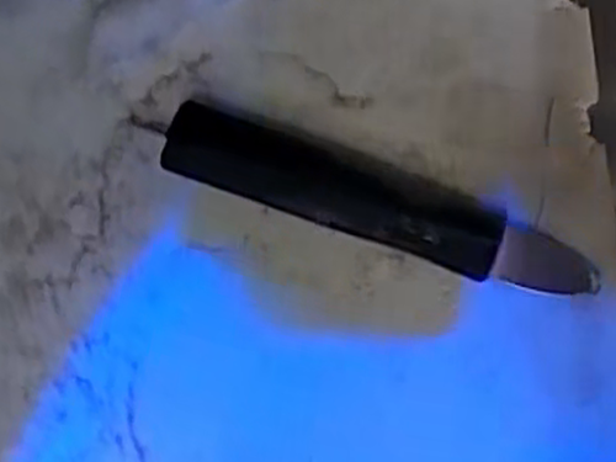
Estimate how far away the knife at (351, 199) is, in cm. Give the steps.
Edge pixels: (168, 128), (598, 282)
True size across the view ≈ 17.2 cm
Apparent size = √((598 - 168)² + (282 - 128)²) = 457 px
Focal length ≈ 910 px
Distance = focal length · true size / apparent size = 910 · 17.2 / 457 = 34.2 cm
